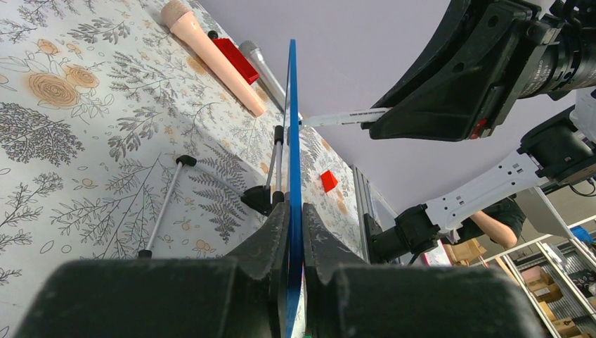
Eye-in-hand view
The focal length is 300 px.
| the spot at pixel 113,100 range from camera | 32.9 cm |
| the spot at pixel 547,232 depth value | 111.6 cm |
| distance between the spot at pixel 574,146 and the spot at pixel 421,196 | 54.0 cm |
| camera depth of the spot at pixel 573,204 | 345.8 cm |
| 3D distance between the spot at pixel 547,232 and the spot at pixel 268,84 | 116.5 cm |
